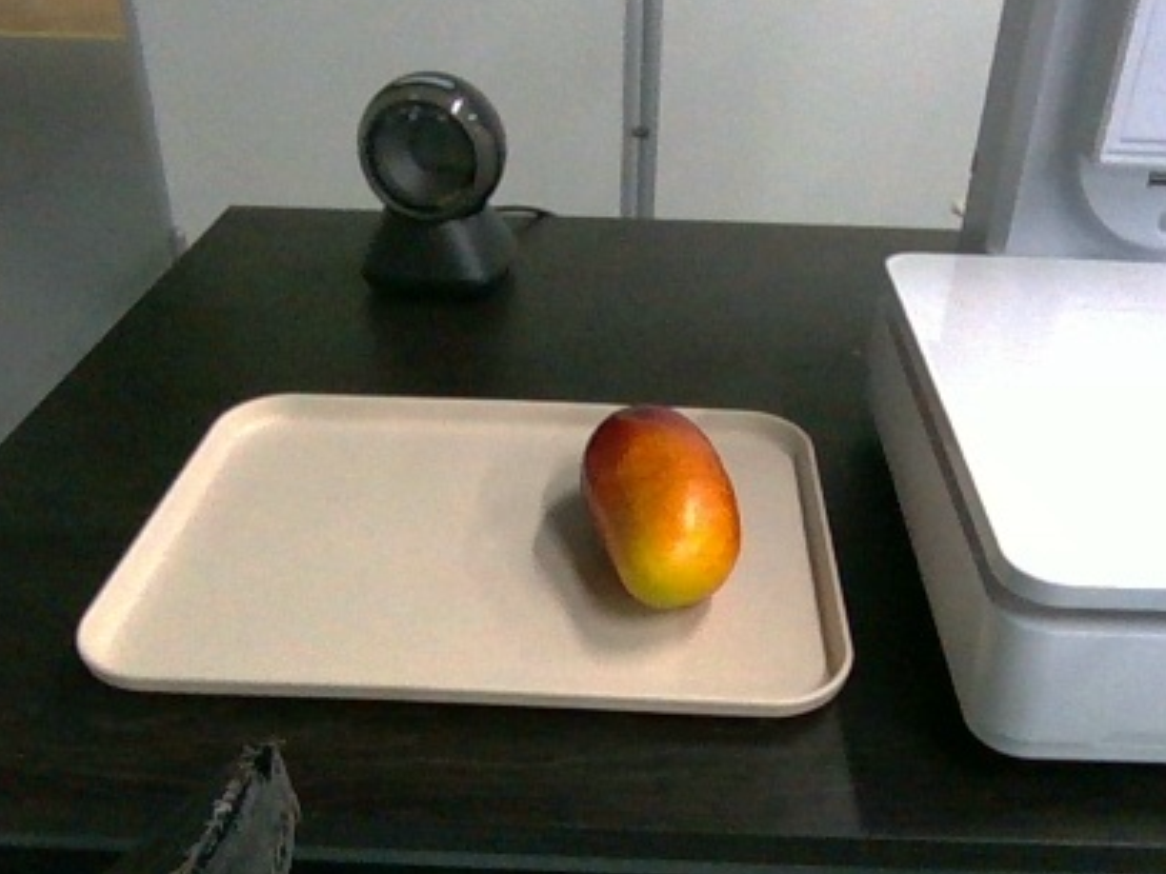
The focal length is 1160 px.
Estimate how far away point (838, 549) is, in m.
0.518
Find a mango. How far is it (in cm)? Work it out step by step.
Position in the image: (655, 478)
Edge pixels: (597, 532), (726, 477)
Apparent span = √((726 − 597)² + (532 − 477)²) = 140 px
Real span ≈ 5.7 cm
Distance = focal length × real span / apparent span = 1160 × 5.7 / 140 = 47.2 cm
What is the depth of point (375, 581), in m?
0.491
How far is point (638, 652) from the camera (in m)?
0.456
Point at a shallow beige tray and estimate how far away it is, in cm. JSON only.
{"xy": [350, 544], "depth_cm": 51.3}
